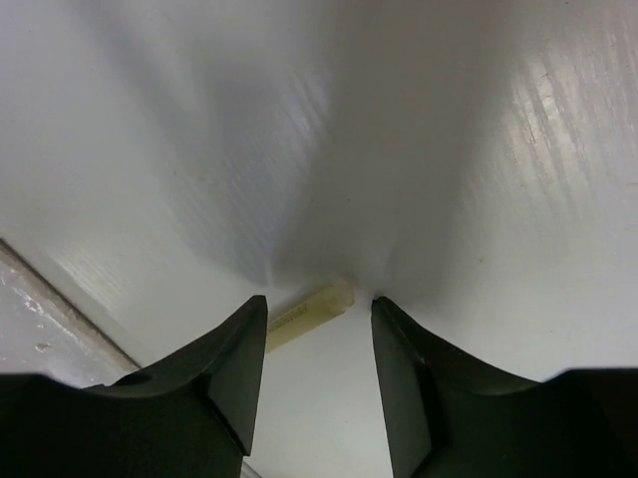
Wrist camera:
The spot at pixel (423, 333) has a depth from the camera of 0.100 metres.
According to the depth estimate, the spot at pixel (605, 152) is 0.096 metres from the camera.
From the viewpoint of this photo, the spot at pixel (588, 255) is 0.113 metres away.
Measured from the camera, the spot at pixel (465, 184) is 0.110 metres away.
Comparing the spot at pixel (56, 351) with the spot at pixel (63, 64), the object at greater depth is the spot at pixel (56, 351).
